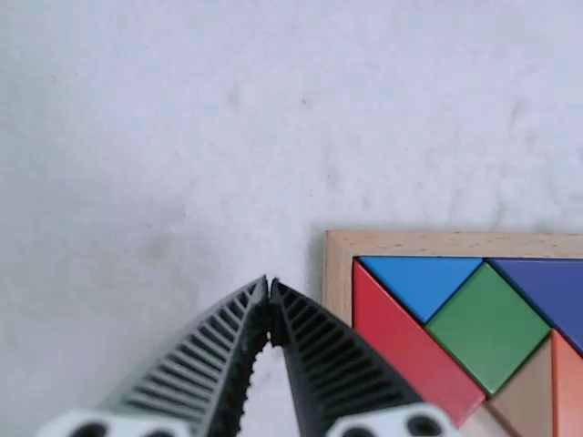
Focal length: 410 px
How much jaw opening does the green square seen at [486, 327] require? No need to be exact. 0.03 m wide.
